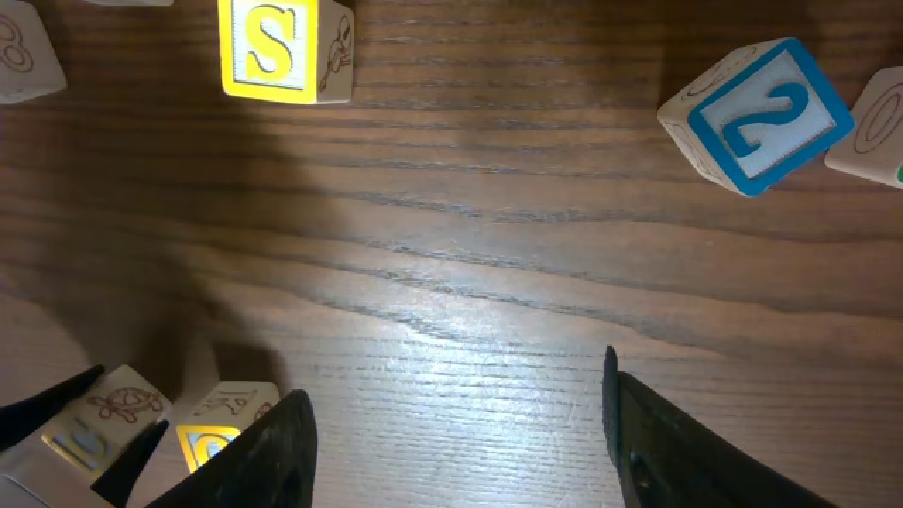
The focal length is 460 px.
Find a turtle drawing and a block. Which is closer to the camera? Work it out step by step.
Turtle drawing: at (130, 401), depth ≈ 20.5 cm
Block: at (287, 37), depth ≈ 12.7 cm
Compare the depths: 12.7 < 20.5
Closer to the camera: block
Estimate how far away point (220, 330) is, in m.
0.20
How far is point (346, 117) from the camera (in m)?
0.16
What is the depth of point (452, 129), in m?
0.16
